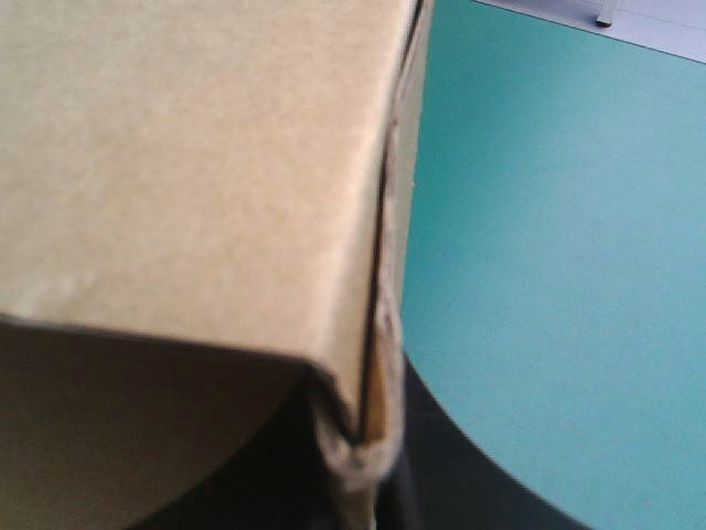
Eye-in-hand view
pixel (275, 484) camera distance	68 millimetres
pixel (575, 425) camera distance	233 millimetres
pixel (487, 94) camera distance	368 millimetres
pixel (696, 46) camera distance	398 millimetres
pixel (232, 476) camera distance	70 millimetres
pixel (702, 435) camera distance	229 millimetres
